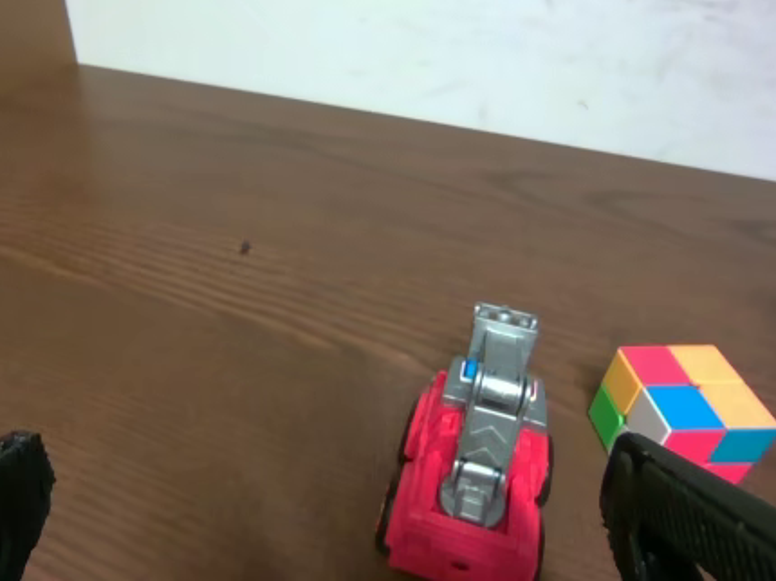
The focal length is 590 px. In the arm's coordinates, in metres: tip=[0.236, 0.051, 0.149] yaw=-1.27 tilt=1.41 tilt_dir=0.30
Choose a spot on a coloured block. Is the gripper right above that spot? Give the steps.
Coloured block: at (657, 367)
Going straight down, the gripper lands: below the image
Gap right in the image ≈ 0.162 m
Gap up in the image ≈ 0.133 m
Image right, in the arm's axes = (cos(yaw), sin(yaw)) = (cos(-1.27), sin(-1.27)) = (0.296, -0.955)
Image up, in the arm's axes = (-sin(yaw), cos(yaw)) = (0.955, 0.296)
Move = gap right * image right + gap up * image up = 0.162 * (0.296, -0.955) + 0.133 * (0.955, 0.296) = (0.175, -0.115) m
Goal = tip + move = (0.236, 0.051) + (0.175, -0.115) = (0.411, -0.064) m
Distance to move = sqrt(0.175^2 + (-0.115)^2) = 0.209 m
Lined up (within 0.02 m)? 0.209 >= 0.02, so no
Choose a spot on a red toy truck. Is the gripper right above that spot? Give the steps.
Red toy truck: at (461, 520)
Going straight down, the gripper lands: below the image
Gap right in the image ≈ 0.057 m
Gap up in the image ≈ 0.059 m
Image right, in the arm's axes = (cos(yaw), sin(yaw)) = (cos(-1.27), sin(-1.27)) = (0.296, -0.955)
Image up, in the arm's axes = (-sin(yaw), cos(yaw)) = (0.955, 0.296)
Move = gap right * image right + gap up * image up = 0.057 * (0.296, -0.955) + 0.059 * (0.955, 0.296) = (0.073, -0.037) m
Goal = tip + move = (0.236, 0.051) + (0.073, -0.037) = (0.309, 0.014) m
Distance to move = sqrt(0.073^2 + (-0.037)^2) = 0.082 m
Lined up (within 0.02 m)? 0.082 >= 0.02, so no
